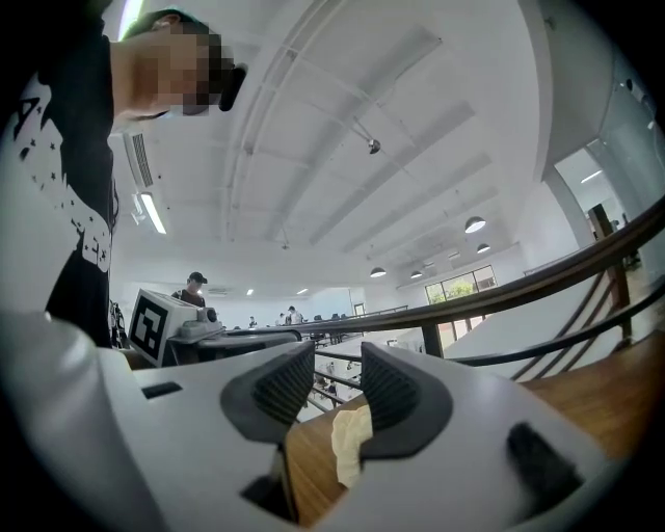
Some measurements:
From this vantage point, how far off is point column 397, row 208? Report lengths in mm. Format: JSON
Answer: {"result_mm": 4435}
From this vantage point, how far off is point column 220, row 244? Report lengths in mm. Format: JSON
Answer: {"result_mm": 3971}
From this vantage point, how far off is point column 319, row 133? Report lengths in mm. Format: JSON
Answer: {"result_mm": 2129}
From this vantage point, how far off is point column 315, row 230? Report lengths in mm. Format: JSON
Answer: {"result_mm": 5063}
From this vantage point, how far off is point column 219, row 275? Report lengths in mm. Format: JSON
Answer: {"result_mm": 3852}
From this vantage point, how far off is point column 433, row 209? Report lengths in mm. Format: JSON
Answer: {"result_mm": 4281}
